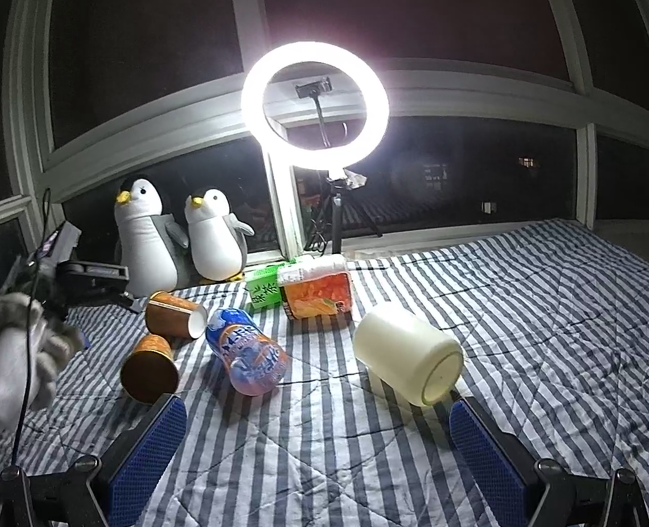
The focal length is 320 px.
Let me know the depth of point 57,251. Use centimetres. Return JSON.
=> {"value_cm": 23.8}
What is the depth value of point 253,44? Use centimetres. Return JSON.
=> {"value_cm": 58.2}
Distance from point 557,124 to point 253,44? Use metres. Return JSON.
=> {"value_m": 0.814}
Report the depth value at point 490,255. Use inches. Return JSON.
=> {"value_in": 22.7}
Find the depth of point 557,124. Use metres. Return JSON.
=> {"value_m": 0.659}
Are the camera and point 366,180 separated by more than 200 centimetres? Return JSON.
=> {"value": false}
